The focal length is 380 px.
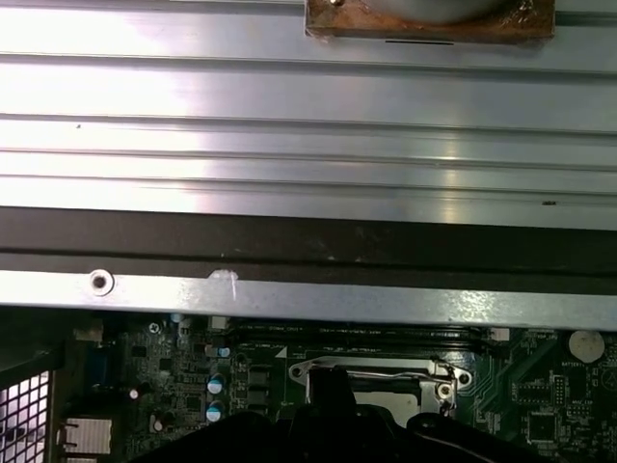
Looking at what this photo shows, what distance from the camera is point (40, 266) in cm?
7.0

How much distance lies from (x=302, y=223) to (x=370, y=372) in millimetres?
167

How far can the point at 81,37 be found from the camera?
0.817ft

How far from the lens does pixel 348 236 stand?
6.9 centimetres

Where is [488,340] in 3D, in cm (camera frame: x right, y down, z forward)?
(9.8, 5.7, 20.5)

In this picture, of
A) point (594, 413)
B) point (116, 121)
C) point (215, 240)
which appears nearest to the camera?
point (215, 240)

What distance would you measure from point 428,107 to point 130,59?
0.197 metres

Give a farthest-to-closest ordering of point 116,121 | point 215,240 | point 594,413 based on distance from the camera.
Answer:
1. point 116,121
2. point 594,413
3. point 215,240

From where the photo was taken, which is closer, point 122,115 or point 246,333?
point 246,333

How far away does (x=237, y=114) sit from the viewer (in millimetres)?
248

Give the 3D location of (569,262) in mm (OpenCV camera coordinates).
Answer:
(47, 5, 68)

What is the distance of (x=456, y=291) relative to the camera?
69 mm

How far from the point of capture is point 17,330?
133 mm

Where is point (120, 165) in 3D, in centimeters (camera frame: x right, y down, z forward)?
(-12.1, -4.5, 24.7)

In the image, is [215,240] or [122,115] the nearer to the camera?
[215,240]

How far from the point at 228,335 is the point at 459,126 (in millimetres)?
193

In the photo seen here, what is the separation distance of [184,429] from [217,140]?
0.175 meters

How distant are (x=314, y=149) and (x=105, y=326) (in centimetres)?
15.9

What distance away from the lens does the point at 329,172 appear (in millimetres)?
251

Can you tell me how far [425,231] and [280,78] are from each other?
0.210 meters

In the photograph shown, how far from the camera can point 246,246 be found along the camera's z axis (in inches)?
2.71

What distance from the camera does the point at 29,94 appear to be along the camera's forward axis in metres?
0.247

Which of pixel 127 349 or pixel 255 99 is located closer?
pixel 127 349
